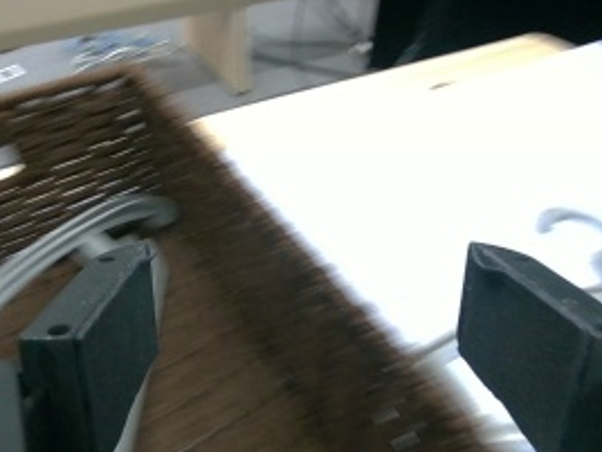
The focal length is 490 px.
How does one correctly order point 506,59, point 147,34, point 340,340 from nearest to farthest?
point 340,340 < point 506,59 < point 147,34

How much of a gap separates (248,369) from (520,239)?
0.767 feet

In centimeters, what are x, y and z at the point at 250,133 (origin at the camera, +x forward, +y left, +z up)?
(50.9, 5.3, 9.6)

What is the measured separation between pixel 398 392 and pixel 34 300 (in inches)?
9.77

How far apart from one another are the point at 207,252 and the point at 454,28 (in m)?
1.444

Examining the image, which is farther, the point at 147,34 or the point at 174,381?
the point at 147,34

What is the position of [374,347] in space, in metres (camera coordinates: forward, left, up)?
(0.179, -0.026, -0.044)

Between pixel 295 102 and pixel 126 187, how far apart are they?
27.9cm

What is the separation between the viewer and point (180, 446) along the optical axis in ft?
0.820

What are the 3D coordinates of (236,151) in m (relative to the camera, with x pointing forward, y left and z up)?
(0.452, 0.060, 0.069)

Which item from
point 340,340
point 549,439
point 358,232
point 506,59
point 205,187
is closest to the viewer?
point 549,439

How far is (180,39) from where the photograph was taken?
219.5 centimetres

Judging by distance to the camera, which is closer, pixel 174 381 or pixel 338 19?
pixel 174 381

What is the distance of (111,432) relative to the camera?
0.240 ft

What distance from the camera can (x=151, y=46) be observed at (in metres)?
2.163

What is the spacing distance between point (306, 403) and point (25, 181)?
0.724 ft

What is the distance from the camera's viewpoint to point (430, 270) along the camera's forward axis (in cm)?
35.2

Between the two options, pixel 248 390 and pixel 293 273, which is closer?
pixel 293 273

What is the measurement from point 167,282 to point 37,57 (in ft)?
7.104

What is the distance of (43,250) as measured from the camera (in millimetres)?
292

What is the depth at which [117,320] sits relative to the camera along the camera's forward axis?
0.078 meters

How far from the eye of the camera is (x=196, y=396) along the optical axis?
0.889ft

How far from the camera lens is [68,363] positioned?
65 millimetres
